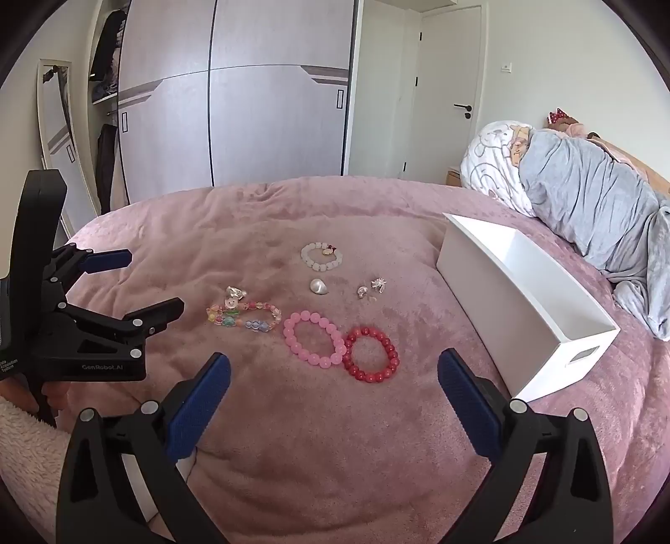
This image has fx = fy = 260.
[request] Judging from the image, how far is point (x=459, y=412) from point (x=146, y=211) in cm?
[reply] 63.1 centimeters
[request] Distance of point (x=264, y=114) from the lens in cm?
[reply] 133.8 centimeters
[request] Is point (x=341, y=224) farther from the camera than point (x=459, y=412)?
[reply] Yes
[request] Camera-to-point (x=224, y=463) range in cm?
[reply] 15.4 centimeters
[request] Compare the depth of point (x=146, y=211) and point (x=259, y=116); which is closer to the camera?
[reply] Point (x=146, y=211)
